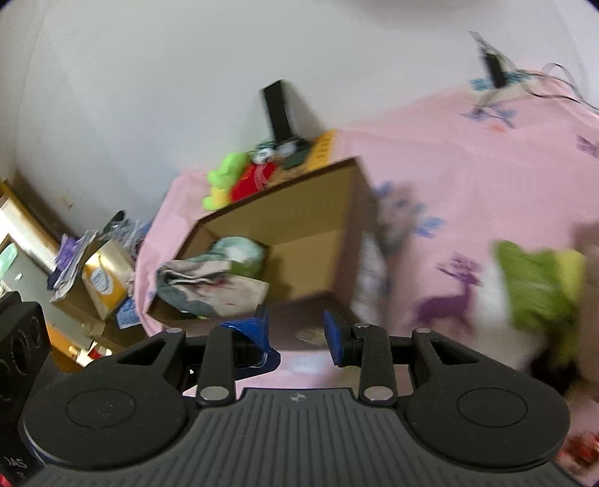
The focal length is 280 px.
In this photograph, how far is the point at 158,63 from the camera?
60.1 centimetres

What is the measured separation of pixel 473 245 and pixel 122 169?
119.6cm

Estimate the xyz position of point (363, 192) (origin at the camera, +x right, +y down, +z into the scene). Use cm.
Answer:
(7.1, -5.9, 30.4)

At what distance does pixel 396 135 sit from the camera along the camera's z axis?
0.512m

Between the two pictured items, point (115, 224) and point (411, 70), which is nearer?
point (411, 70)

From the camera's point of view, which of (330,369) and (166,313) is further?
(166,313)

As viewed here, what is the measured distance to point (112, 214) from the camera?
122.3 cm

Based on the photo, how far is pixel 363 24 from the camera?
0.456m

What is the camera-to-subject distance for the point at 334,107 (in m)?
0.637

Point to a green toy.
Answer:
[539,289]

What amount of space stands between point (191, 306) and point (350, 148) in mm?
451

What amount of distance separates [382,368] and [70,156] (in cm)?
150.8

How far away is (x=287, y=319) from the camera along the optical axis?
23.5 cm

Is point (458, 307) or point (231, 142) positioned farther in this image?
point (231, 142)

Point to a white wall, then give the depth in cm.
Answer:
[150,75], 63.3 cm

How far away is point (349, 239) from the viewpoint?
0.795 ft

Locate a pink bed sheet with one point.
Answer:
(468, 180)

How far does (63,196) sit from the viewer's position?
122.7cm

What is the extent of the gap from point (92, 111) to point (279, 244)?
948 mm

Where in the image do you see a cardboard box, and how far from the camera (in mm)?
(311, 240), 440 mm

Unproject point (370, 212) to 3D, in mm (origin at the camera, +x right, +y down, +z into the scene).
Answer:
(79, -37, 306)
